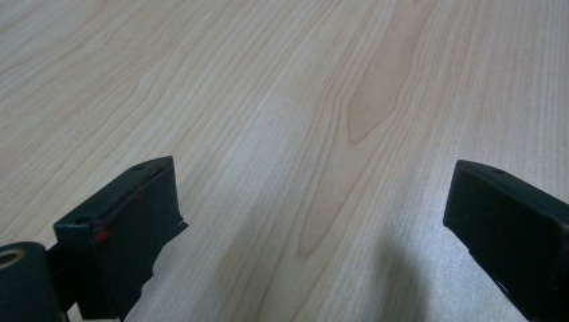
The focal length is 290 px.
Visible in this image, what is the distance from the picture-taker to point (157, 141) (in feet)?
0.49

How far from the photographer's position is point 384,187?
12.7 cm

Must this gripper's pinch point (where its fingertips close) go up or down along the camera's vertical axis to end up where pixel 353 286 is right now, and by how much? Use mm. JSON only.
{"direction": "down", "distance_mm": 39}

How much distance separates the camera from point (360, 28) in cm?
18.5

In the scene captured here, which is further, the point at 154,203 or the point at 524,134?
the point at 524,134

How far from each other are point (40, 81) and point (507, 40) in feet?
0.94

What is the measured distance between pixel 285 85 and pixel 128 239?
120mm

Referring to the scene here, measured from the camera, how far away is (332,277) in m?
0.11

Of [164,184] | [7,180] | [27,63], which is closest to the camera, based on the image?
[164,184]

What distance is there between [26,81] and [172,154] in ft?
0.40

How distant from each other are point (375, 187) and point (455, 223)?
43mm

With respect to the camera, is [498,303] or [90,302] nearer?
[90,302]

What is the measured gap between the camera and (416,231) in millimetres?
116

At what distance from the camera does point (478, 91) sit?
0.496 feet

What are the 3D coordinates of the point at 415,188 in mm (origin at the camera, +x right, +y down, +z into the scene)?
(56, 12, 125)

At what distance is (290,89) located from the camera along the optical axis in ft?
0.53

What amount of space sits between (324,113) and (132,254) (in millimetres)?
110

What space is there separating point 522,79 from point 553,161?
0.05 meters

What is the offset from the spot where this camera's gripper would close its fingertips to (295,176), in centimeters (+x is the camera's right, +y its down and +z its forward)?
(-0.4, -0.1, 1.9)

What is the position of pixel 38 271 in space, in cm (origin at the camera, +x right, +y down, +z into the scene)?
(-4.6, 2.1, 5.4)

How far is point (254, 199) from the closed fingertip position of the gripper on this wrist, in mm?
29

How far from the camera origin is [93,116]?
0.16 m

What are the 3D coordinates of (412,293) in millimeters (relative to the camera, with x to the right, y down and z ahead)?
(46, 47, 104)

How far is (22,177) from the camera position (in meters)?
0.14

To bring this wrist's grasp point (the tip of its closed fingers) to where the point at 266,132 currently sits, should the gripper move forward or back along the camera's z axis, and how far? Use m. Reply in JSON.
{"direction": "forward", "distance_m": 0.034}

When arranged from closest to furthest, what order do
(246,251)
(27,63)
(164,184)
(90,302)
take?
(90,302)
(164,184)
(246,251)
(27,63)

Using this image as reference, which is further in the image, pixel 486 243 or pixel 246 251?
pixel 246 251
